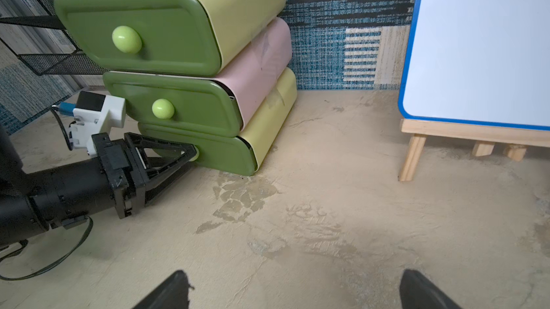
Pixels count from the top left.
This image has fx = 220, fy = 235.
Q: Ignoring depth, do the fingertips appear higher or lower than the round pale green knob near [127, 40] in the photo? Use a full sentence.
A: In the photo, the fingertips appear lower than the round pale green knob near [127, 40].
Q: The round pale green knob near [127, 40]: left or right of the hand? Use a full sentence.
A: With respect to the fingers, the round pale green knob near [127, 40] is located on the left.
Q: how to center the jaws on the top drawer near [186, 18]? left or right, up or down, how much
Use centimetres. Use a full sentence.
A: The gripper is lined up with the top drawer near [186, 18] once it moves 10.3 cm to the left and 10.5 cm up.
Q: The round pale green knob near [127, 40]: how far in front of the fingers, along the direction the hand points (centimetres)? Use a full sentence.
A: For the fingertips to be even with the round pale green knob near [127, 40], the arm must advance 18.7 cm.
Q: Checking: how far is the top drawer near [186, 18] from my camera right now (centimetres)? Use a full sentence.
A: From the lens, the top drawer near [186, 18] is about 20.4 cm away.
